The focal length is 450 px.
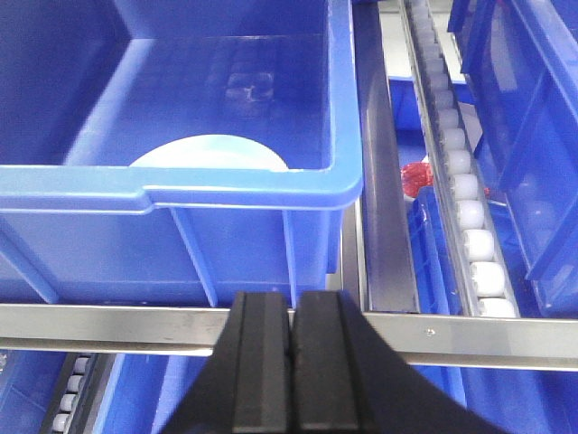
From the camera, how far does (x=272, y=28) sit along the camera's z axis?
2.110ft

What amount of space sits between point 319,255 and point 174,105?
351 mm

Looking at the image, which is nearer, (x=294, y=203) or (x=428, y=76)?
(x=294, y=203)

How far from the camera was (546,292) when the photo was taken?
352mm

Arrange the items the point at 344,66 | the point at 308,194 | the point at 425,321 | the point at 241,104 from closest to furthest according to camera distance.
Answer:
the point at 308,194 → the point at 344,66 → the point at 425,321 → the point at 241,104

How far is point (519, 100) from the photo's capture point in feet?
1.281

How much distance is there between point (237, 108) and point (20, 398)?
2.070 ft

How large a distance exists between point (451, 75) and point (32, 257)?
1.709 ft

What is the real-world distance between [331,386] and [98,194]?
0.649 ft

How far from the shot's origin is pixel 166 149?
1.493ft

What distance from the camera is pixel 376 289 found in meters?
0.359

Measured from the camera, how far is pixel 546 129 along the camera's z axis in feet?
1.129

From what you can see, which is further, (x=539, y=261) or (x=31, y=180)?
(x=539, y=261)

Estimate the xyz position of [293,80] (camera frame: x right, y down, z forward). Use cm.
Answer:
(0.6, -15.9, 58.5)

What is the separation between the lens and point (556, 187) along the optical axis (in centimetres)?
33.2

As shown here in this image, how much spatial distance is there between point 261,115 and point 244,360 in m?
0.479

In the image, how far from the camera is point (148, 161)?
0.442 m

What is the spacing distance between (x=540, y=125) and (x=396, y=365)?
339 millimetres

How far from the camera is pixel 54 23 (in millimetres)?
529

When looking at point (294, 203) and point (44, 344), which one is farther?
point (44, 344)

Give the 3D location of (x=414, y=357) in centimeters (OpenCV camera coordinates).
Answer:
(10.8, 13.3, 38.5)

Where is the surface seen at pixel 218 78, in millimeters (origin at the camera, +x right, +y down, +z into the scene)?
(-93, -165, 601)

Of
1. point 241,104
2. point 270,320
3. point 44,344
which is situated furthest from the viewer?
point 241,104
